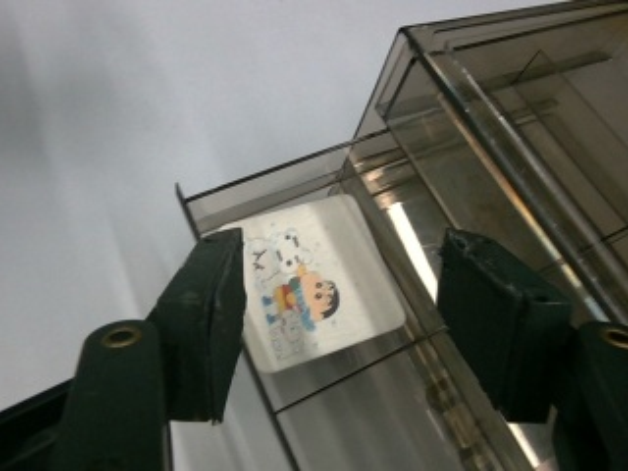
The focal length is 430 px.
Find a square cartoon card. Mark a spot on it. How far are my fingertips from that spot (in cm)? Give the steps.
Where the fingertips would meet: pixel (339, 260), depth ≈ 11.2 cm
Square cartoon card: pixel (322, 303), depth ≈ 15.1 cm
Forward = object depth − fingertip depth = 15.1 − 11.2 = 3.9 cm
Right of the fingertips ≈ -0.3 cm
Down from the fingertips ≈ 1.8 cm
Total distance = √(forward² + right² + down²) = √(3.9² + (-0.3)² + 1.8²) = 4.3 cm
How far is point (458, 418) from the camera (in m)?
0.164
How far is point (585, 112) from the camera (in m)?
0.177
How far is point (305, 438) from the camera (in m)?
0.168
